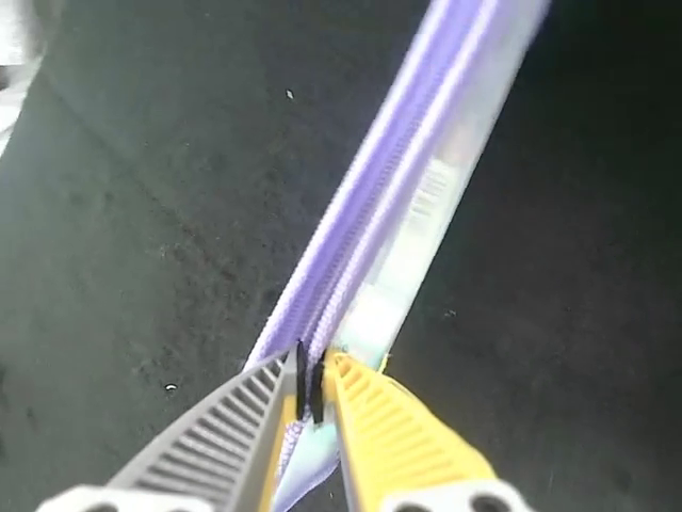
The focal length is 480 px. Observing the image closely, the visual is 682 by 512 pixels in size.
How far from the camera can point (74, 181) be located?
0.403 meters

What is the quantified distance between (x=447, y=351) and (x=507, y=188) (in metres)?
0.090

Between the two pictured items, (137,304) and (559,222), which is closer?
(559,222)

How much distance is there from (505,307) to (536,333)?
0.018m

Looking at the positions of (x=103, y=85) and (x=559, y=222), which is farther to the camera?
(x=103, y=85)

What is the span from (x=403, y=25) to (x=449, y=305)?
0.151 metres

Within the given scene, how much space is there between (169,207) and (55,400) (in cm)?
21.2

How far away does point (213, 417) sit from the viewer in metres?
0.097

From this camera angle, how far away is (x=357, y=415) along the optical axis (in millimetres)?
103

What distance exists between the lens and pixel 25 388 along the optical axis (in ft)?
1.447

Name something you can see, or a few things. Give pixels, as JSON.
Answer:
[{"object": "zipper band", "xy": [374, 204]}]

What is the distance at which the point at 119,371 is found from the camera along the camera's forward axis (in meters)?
0.382

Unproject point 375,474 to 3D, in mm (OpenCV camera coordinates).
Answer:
(8, 39, 85)

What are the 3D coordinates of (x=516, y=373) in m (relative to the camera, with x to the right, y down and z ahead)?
(0.092, 0.061, 0.241)

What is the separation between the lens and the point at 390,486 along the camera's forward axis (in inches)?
3.21

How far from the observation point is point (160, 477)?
8.0 centimetres

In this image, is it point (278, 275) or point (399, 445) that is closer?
point (399, 445)

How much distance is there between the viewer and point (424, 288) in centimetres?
26.2
